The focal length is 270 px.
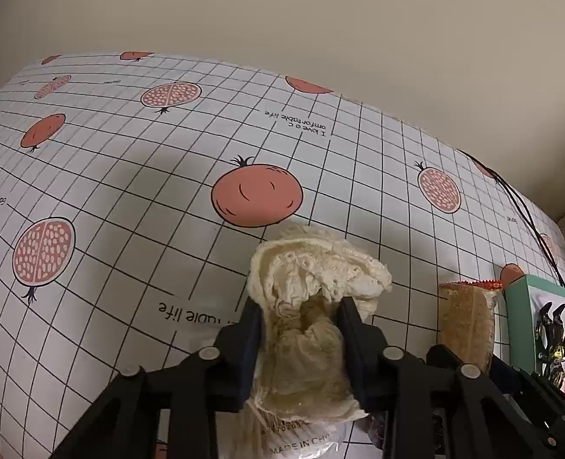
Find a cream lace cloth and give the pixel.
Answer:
[316, 273]

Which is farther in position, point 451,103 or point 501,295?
point 451,103

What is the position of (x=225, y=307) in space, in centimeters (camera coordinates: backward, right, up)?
(-15.1, -3.4, -4.6)

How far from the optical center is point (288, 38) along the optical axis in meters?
0.322

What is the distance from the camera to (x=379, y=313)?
16.5cm

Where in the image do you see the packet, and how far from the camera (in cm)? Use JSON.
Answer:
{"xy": [467, 320], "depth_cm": 14.4}

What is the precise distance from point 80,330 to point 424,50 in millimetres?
481

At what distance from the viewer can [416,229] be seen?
0.695 ft

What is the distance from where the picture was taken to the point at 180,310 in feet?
0.471

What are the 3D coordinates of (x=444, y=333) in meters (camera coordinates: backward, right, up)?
(-0.157, 0.118, -0.076)

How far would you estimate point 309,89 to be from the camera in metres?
0.302

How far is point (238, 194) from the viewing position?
0.197 metres

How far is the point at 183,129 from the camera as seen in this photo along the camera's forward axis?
0.742 ft

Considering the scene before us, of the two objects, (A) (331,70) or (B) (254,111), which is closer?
(B) (254,111)

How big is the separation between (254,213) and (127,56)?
0.372 m

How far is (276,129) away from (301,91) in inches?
3.70

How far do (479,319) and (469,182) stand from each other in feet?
0.703

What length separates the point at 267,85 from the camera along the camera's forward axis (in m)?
0.293

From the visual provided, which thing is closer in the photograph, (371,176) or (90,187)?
(90,187)
